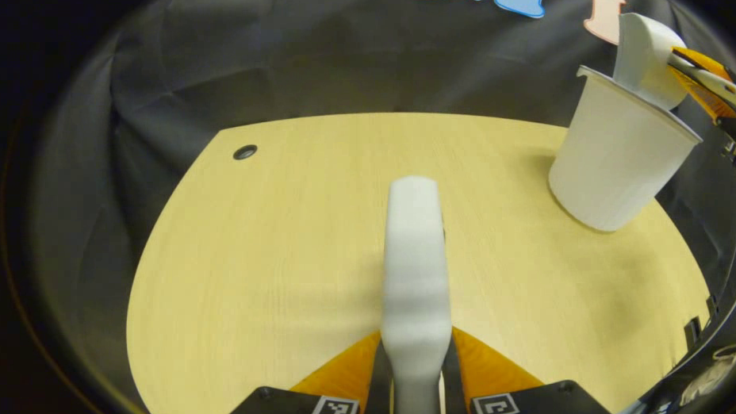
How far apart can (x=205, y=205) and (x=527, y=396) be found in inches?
19.72

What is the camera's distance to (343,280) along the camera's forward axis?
0.926ft

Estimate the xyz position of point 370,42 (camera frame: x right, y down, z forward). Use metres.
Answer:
(-0.015, -0.426, 0.467)

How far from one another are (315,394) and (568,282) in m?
0.329

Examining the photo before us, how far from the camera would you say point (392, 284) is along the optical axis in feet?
0.398

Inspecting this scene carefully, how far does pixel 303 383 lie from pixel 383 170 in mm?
380

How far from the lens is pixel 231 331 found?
0.238 metres

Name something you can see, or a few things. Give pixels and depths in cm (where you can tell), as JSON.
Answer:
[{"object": "wooden desktop", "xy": [286, 246], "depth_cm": 32.4}, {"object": "black cloth wall", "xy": [350, 55], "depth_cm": 49.2}, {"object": "bin", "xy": [619, 154], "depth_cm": 20.4}, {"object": "dustpan", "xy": [643, 59]}, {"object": "small broom", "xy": [415, 260], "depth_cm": 12.6}]

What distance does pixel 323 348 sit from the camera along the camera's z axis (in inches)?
8.81

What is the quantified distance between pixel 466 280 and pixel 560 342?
0.493ft

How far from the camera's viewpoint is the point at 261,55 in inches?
18.70

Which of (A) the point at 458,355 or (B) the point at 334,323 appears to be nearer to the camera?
(A) the point at 458,355

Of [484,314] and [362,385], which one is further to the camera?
[484,314]

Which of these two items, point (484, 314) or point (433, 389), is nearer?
point (433, 389)

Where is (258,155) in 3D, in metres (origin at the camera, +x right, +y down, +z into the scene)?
(-0.236, -0.124, 0.493)

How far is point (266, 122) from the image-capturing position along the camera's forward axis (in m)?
0.612

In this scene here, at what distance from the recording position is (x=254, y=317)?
0.825 feet

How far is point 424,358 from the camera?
3.86 inches
